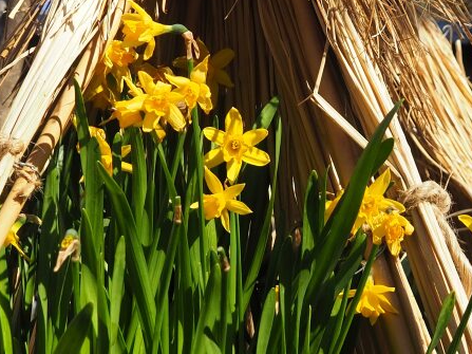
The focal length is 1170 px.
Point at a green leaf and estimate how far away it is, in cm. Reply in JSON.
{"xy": [348, 207], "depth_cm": 89.8}
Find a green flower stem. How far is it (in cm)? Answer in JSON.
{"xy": [199, 177], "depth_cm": 91.9}
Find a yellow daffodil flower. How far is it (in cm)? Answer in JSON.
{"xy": [236, 146], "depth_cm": 96.6}
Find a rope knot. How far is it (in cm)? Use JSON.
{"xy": [427, 197], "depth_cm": 96.2}
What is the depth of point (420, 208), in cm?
96.1
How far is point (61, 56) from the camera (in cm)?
94.8
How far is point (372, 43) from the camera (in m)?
1.02
